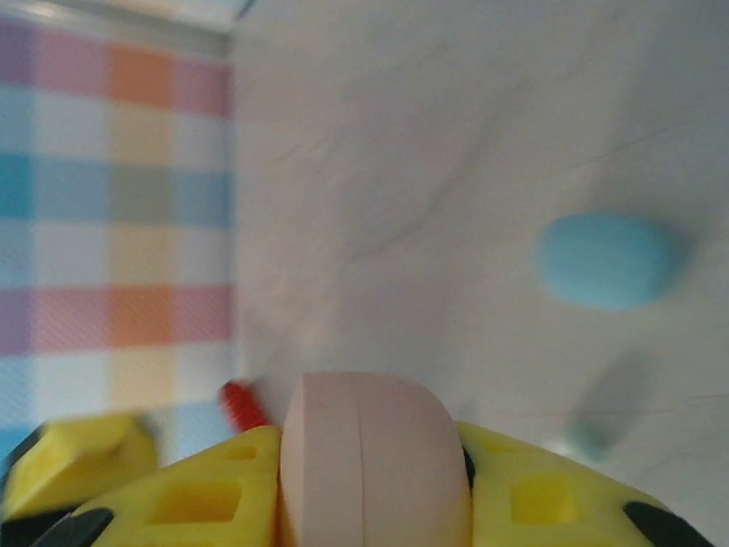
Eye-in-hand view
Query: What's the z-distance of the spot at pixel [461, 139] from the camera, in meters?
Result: 0.318
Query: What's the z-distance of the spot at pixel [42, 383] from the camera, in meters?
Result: 0.634
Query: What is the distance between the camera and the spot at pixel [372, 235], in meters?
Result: 0.407
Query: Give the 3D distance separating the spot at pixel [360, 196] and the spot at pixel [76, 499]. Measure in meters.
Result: 0.303
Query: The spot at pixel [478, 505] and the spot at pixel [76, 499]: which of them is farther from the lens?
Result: spot at pixel [76, 499]
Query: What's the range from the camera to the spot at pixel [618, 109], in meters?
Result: 0.230
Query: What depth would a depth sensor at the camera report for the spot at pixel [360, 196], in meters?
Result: 0.422
